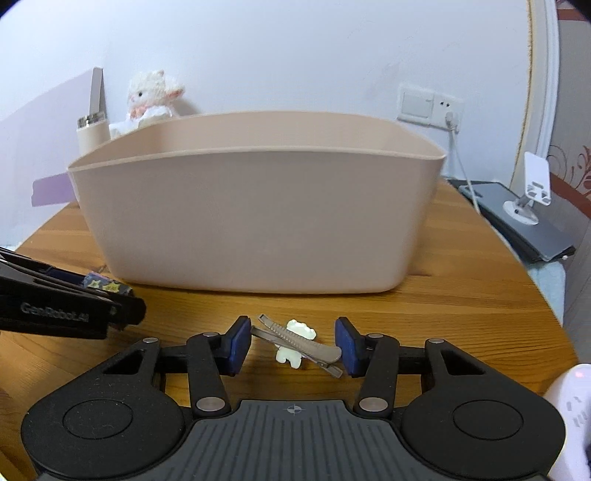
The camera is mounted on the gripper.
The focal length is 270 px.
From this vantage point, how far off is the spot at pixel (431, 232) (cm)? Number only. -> 31.1
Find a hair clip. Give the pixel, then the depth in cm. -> (296, 344), 13.3cm
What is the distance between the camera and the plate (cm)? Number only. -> Not in this picture.
